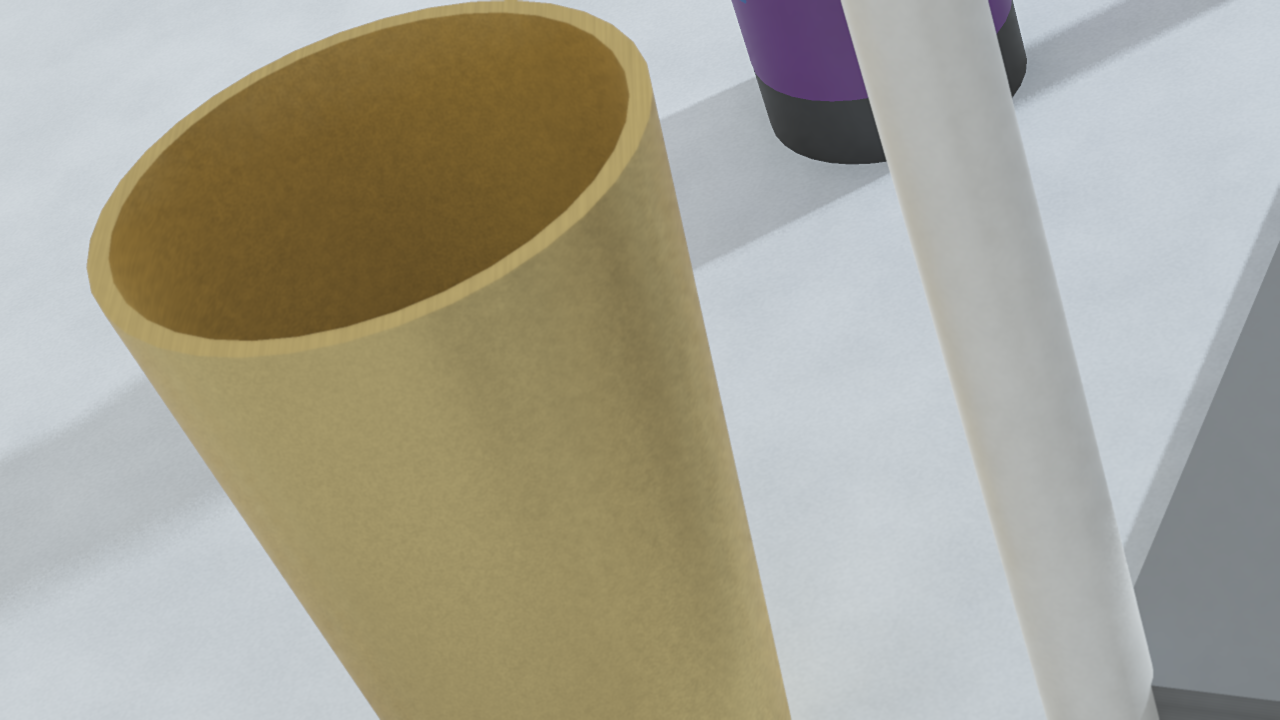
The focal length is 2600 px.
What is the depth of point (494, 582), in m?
0.327
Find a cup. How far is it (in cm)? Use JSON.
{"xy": [475, 416], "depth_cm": 30.9}
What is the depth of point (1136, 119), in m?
0.489
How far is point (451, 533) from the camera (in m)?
0.321
